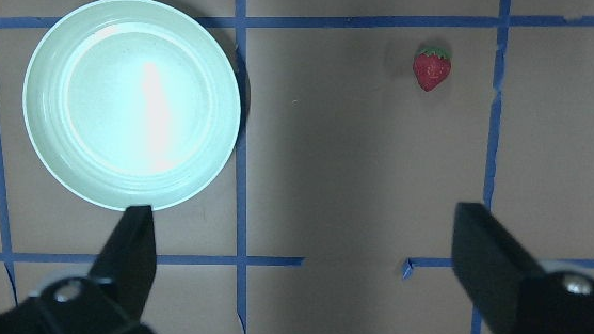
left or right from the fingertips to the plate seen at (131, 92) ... left
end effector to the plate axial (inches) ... 12.1
